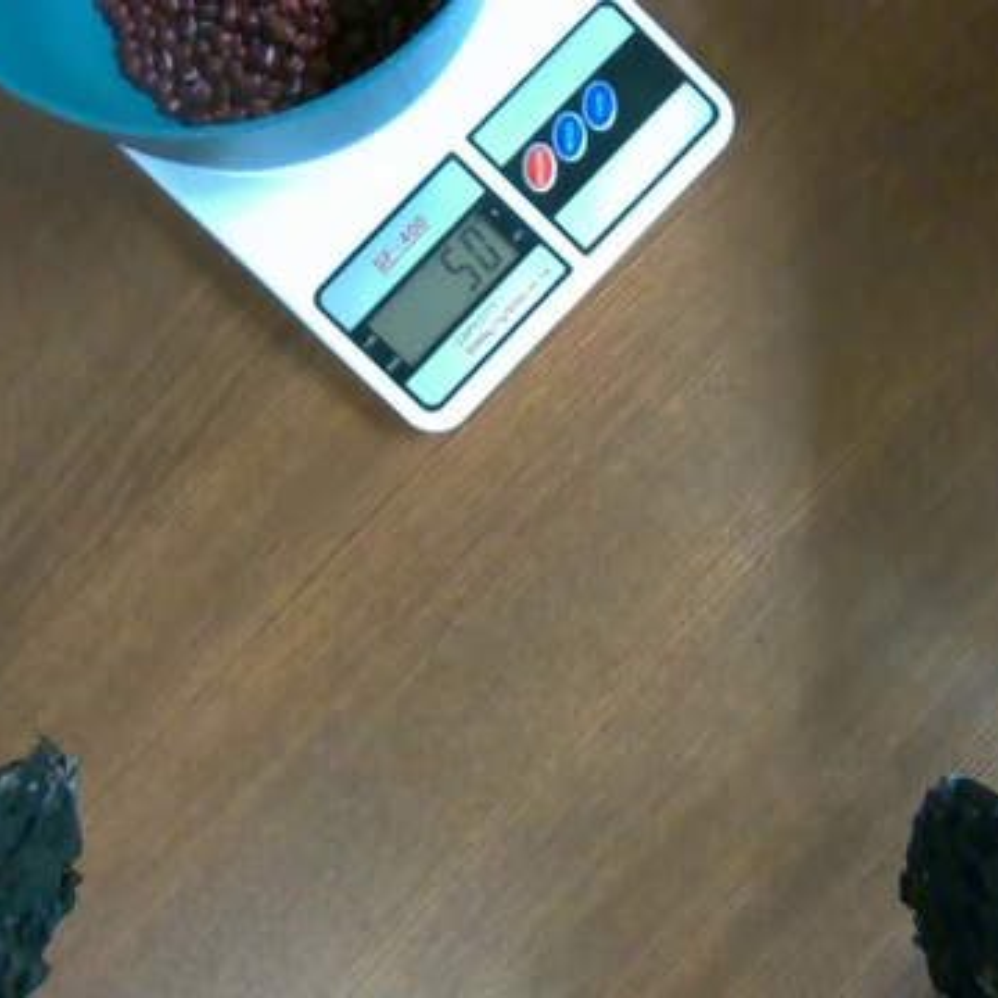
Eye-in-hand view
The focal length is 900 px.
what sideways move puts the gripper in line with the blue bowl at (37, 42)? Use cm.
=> 13.3 cm to the left.
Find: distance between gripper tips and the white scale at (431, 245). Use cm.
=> Around 23.4 cm.
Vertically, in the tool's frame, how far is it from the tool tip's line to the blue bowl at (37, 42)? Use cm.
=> 7.7 cm up.
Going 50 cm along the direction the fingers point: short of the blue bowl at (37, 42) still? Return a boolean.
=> False
